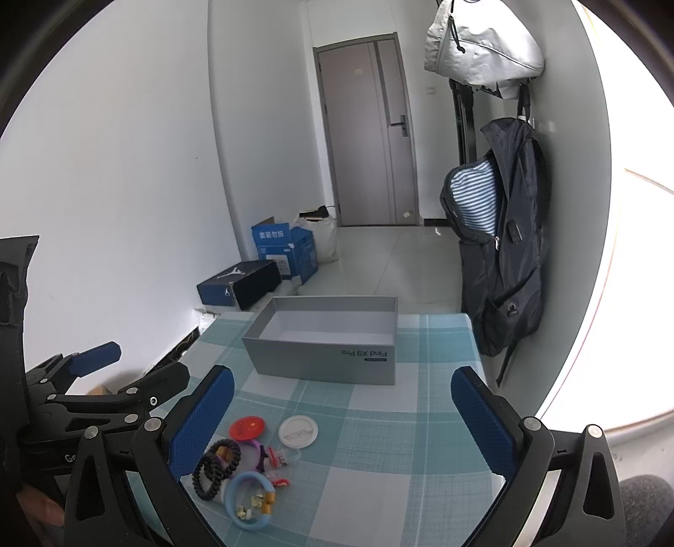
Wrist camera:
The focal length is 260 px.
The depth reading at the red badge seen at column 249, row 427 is 9.5 inches.
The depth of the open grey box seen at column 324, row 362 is 11.2 inches.
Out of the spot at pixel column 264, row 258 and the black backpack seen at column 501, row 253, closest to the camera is the black backpack seen at column 501, row 253.
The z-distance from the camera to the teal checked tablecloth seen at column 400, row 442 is 8.6 inches.
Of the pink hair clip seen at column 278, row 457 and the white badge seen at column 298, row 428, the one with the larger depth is the white badge.
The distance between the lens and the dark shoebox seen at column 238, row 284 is 41.1 inches.
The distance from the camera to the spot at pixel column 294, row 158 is 74.4 inches.
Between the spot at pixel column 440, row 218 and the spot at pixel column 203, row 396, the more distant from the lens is the spot at pixel column 440, row 218.
